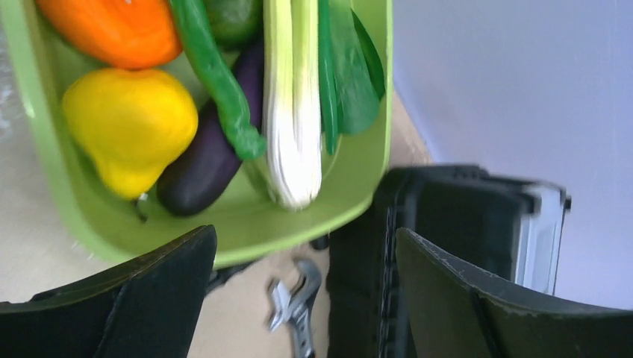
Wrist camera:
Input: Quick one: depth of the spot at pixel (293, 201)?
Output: 0.295m
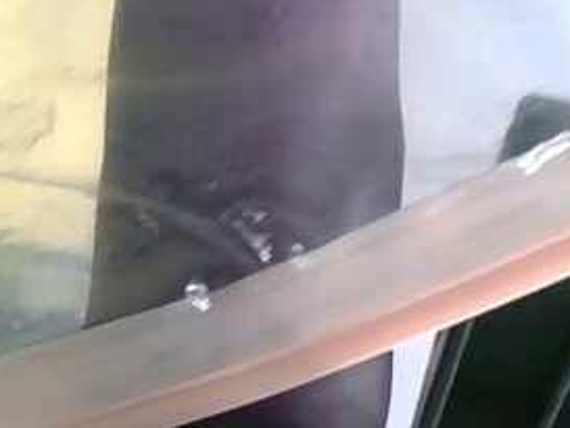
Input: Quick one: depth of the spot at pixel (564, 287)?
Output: 0.159m
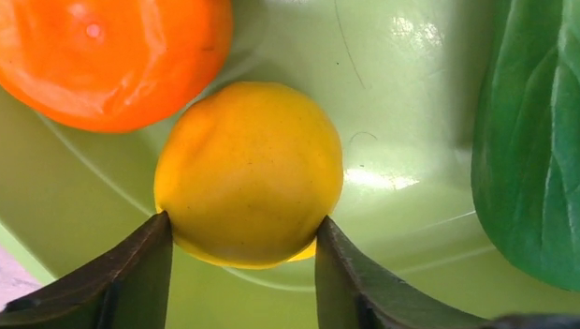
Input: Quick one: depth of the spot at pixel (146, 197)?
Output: 0.176m
